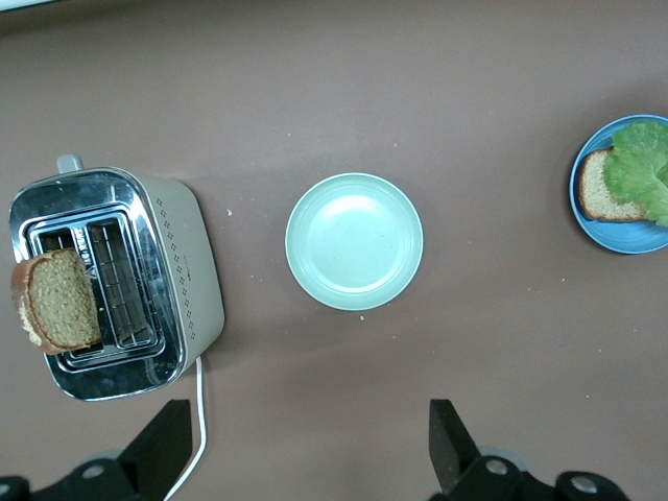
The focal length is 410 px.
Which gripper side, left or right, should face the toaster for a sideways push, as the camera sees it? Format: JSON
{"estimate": "left"}

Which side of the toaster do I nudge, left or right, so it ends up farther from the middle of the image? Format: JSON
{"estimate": "right"}

